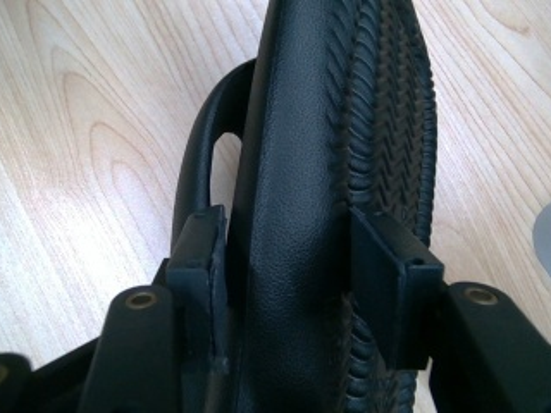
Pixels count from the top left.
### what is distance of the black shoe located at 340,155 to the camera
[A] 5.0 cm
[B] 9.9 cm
[B] 9.9 cm

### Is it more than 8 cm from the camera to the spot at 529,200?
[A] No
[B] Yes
[B] Yes

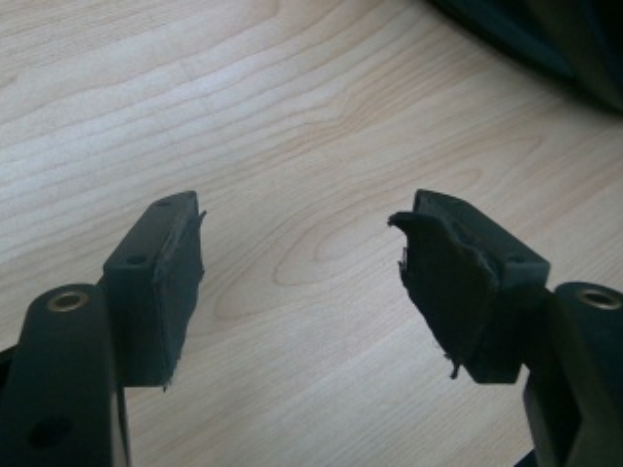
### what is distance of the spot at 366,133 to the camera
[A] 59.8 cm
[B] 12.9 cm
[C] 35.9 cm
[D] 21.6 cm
[D] 21.6 cm

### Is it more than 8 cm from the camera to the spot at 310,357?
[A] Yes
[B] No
[A] Yes

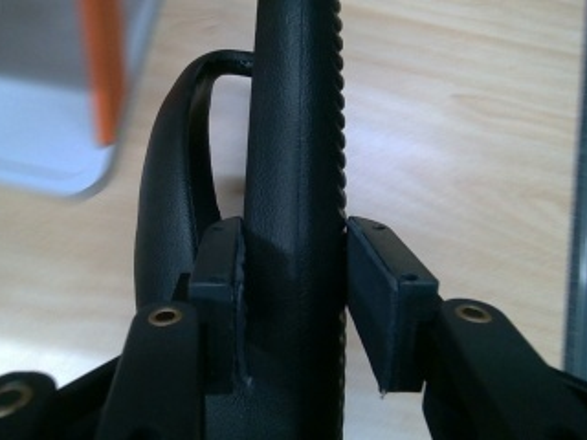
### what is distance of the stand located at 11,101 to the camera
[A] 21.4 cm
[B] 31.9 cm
[A] 21.4 cm

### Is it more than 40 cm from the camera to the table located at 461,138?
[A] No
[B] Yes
[A] No

